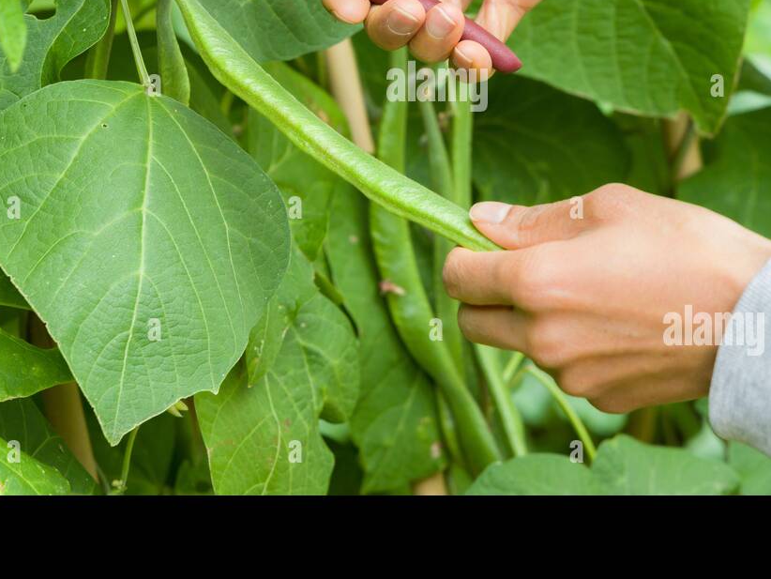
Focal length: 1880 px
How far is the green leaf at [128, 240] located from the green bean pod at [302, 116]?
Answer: From the green leaf at [128, 240] to the green bean pod at [302, 116] it is 9.2cm.
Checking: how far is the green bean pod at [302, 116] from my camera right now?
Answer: From the lens, the green bean pod at [302, 116] is about 81.0cm away.
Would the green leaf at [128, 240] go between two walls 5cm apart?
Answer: no
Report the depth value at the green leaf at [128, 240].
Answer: The photo places the green leaf at [128, 240] at a depth of 80.7cm.
